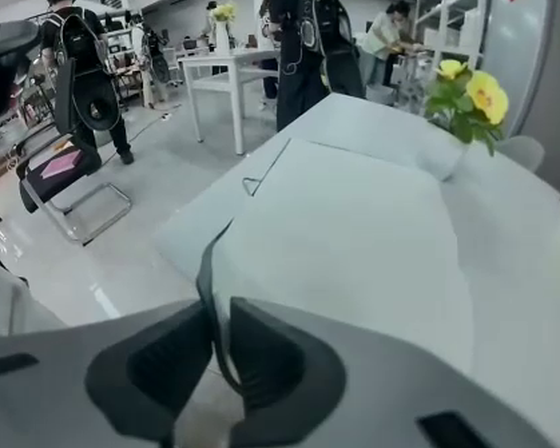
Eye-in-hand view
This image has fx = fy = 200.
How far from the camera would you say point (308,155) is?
Close to 26.9 cm.
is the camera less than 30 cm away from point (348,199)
Yes
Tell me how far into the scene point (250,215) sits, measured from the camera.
That's 19.2 cm.
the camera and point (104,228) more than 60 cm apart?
Yes
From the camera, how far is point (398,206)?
21.8 cm, roughly.
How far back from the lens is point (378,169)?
About 26.2 cm from the camera.
